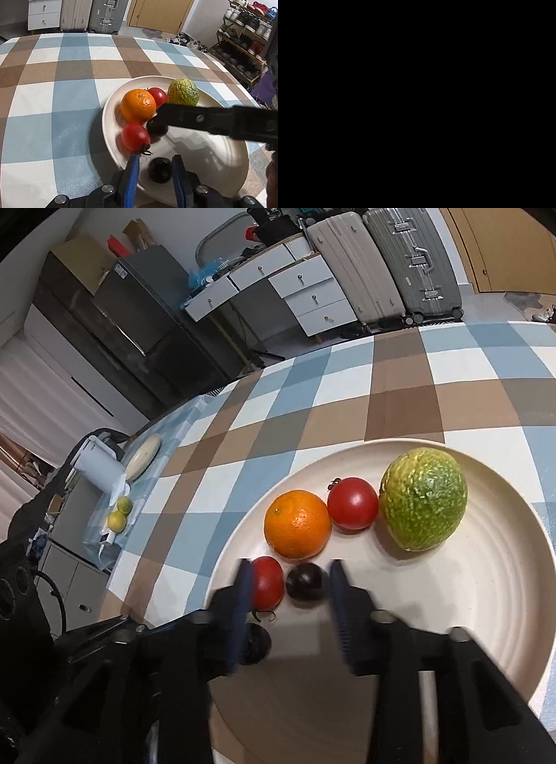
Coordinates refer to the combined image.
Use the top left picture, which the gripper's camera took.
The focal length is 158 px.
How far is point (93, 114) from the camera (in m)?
0.18
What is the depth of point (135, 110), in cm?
17.0
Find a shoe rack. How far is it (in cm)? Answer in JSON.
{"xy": [244, 34], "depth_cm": 132.0}
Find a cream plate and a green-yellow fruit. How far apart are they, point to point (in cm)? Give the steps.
Cream plate: at (224, 160), depth ≈ 19.8 cm
Green-yellow fruit: at (183, 92), depth ≈ 20.7 cm
Offset in the image plane ≈ 10.9 cm
Depth offset = 20.7 - 19.8 = 0.9 cm
Straight-line distance = √(offset in the image plane² + depth offset²) = √(10.9² + 0.9²) = 10.9 cm
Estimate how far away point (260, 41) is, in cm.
112.9
